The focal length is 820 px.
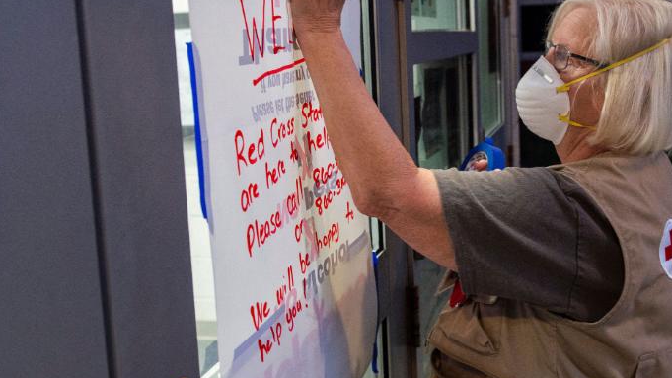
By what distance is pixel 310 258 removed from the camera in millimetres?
1318

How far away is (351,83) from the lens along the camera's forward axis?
1.13 meters

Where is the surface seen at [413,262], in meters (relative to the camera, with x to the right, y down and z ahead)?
(0.19, 0.18, 1.97)

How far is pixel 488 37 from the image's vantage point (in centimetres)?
392

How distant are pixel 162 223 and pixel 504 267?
1.80 feet

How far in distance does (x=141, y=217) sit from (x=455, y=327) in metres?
0.73

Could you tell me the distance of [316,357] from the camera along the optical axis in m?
1.34

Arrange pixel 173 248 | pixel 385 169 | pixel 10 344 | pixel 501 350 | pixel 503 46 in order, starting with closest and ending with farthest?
1. pixel 10 344
2. pixel 173 248
3. pixel 385 169
4. pixel 501 350
5. pixel 503 46

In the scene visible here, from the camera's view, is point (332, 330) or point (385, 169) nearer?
point (385, 169)

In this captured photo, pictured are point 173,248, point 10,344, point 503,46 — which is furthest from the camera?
point 503,46

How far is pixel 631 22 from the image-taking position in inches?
53.2

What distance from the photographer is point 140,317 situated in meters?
0.83

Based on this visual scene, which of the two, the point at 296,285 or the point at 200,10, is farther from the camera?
the point at 296,285

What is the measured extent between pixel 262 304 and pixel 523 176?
425 mm

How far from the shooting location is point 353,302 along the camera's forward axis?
153cm

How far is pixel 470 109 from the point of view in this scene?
10.3 feet

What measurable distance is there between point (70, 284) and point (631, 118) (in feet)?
3.11

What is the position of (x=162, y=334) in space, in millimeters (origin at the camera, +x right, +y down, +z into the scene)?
(-181, 152, 875)

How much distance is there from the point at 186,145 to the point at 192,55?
121 millimetres

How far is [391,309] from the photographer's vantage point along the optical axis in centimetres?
178

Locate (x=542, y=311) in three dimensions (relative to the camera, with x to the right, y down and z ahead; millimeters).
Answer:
(335, 199, 1311)

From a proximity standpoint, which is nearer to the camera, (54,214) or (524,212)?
(54,214)

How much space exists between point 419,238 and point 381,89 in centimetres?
51
